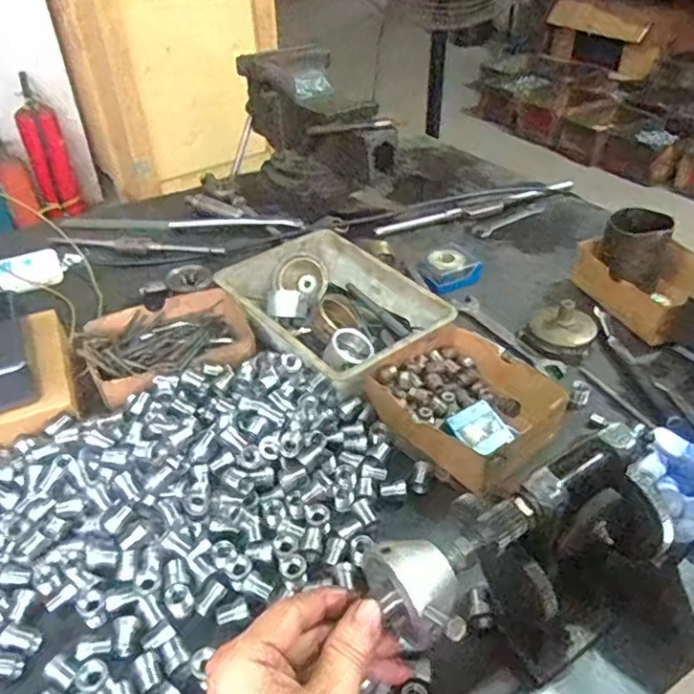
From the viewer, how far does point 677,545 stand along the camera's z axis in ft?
1.429

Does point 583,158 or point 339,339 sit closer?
point 339,339

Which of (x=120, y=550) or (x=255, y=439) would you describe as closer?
(x=120, y=550)

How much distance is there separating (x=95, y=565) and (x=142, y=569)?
0.039m

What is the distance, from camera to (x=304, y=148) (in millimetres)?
1020

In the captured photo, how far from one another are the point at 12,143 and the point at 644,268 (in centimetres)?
208.4

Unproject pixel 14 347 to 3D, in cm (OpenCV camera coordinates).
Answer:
(-31.8, 0.0, 57.6)

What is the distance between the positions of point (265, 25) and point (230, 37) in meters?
0.160

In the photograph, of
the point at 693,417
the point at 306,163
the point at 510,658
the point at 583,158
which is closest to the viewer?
the point at 510,658

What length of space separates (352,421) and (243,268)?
0.890 feet

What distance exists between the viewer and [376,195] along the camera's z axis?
1032 mm

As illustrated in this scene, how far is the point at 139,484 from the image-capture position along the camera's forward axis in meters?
0.514

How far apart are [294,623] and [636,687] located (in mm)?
289

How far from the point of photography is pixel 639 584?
482mm

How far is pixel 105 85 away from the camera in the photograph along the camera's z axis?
1.974 meters

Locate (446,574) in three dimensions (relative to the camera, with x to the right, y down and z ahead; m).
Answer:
(0.050, 0.113, 0.301)

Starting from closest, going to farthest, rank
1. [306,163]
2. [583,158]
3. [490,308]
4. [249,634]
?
[249,634] < [490,308] < [306,163] < [583,158]

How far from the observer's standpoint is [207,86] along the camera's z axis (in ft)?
6.572

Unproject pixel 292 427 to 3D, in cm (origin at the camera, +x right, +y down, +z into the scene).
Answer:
(-5.2, 7.6, 56.4)

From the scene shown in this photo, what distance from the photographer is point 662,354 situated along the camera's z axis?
698 mm

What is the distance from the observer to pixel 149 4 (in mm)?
1829

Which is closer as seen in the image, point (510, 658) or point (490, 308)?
point (510, 658)

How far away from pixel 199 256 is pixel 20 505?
0.445m
